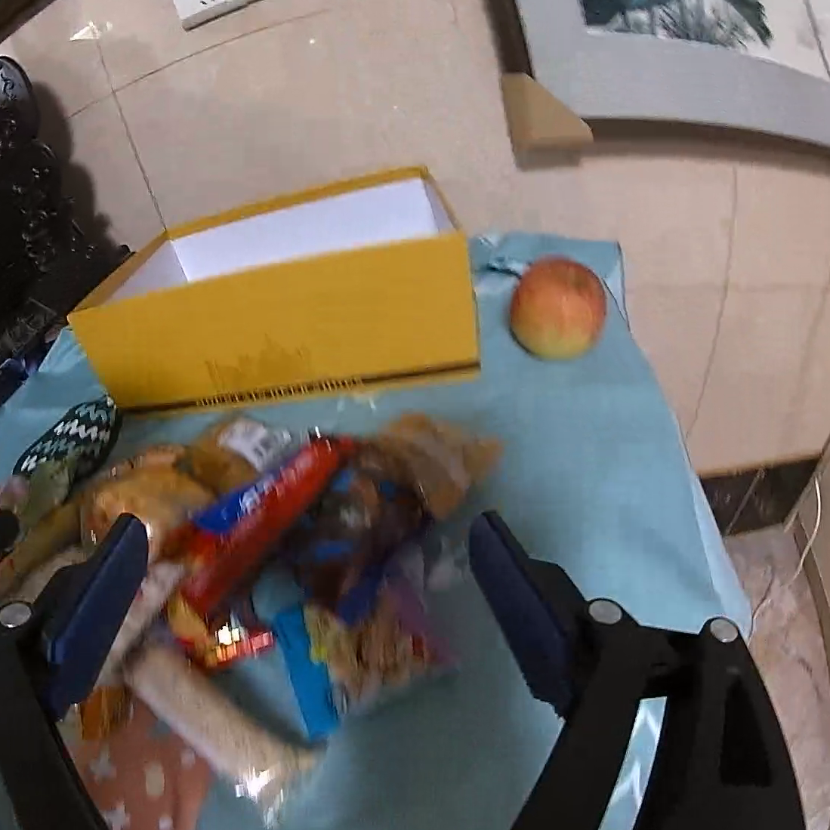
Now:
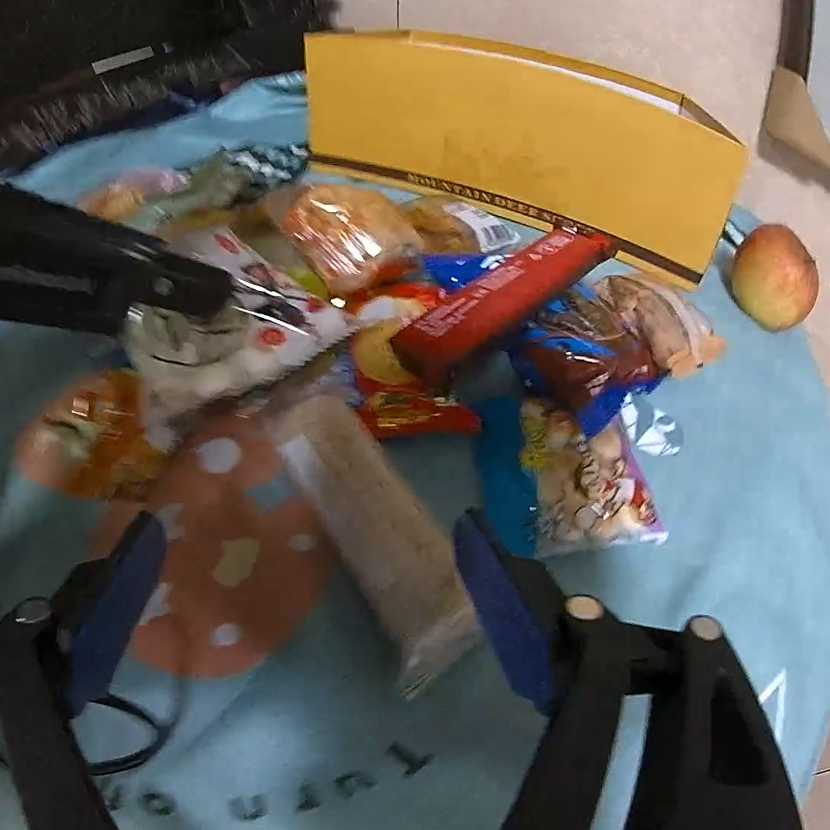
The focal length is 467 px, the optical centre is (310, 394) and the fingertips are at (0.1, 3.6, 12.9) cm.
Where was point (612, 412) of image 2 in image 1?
[374, 587]
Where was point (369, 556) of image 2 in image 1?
[215, 762]
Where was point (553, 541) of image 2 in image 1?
[350, 709]
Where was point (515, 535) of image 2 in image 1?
[319, 715]
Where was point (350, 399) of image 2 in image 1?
[179, 655]
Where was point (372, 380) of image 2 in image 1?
[182, 637]
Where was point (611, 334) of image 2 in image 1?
[367, 513]
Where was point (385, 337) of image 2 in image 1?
[182, 599]
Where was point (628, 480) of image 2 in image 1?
[405, 637]
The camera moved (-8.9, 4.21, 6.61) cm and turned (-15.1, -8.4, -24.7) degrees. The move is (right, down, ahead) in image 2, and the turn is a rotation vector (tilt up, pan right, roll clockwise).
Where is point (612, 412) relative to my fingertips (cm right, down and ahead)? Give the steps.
In image 1: (374, 587)
Lens distortion: too large to triangulate
Depth ≈ 15.6 cm
Right of the camera ≈ 11.9 cm
Down from the camera ≈ 0.7 cm
From the fingertips = (right, down, depth) − fingertips = (11.9, 0.7, 15.6) − (0.1, 3.6, 12.9) = (11.8, -2.9, 2.7) cm
Between the fingers? no
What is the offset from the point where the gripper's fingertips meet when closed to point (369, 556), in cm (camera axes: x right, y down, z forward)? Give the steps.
In image 1: (215, 762)
Lens distortion: too large to triangulate
Depth ≈ 13.1 cm
Right of the camera ≈ 1.7 cm
Down from the camera ≈ 4.8 cm
From the fingertips = (right, down, depth) − fingertips = (1.7, 4.8, 13.1) − (0.1, 3.6, 12.9) = (1.6, 1.2, 0.2) cm
Between the fingers? maybe
